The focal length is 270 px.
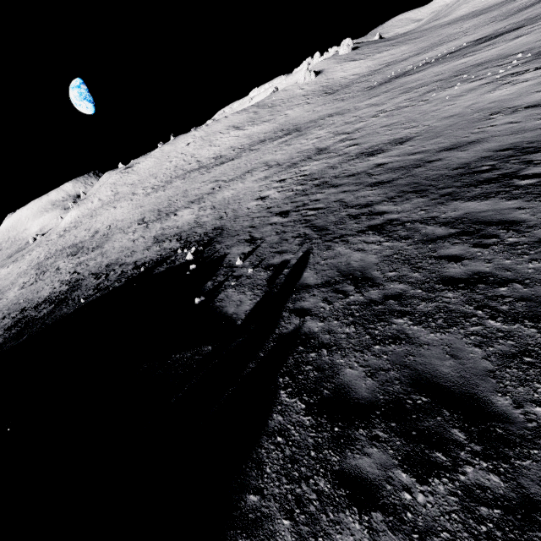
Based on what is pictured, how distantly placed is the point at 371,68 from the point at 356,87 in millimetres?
13735

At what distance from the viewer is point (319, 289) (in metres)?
7.85

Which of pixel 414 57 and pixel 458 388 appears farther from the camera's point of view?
pixel 414 57

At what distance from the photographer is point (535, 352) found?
4273mm

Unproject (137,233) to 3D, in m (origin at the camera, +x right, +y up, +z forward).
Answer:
(-14.98, 4.14, 30.44)

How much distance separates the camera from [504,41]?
94.1ft

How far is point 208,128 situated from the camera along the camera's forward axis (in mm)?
62562

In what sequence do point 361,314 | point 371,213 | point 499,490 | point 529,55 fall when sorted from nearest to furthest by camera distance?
1. point 499,490
2. point 361,314
3. point 371,213
4. point 529,55

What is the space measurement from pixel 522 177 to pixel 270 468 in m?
11.3

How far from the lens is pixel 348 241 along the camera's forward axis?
31.6 ft

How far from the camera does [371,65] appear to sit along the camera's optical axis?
57000 mm

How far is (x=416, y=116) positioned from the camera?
20.5 m

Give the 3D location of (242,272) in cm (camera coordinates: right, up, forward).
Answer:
(-111, -8, 1064)

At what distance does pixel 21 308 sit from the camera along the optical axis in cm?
2477

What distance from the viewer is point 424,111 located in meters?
20.7

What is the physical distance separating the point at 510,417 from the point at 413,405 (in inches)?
45.8

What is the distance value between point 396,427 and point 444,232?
6171mm

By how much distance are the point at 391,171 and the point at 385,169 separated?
2.25 ft

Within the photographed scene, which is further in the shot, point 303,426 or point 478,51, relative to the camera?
point 478,51

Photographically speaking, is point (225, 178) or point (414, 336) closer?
point (414, 336)

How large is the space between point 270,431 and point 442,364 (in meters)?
3.18

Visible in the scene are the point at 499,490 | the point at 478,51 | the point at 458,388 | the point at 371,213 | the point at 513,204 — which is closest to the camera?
the point at 499,490

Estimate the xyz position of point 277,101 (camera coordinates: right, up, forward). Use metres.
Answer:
(1.61, 37.97, 60.59)
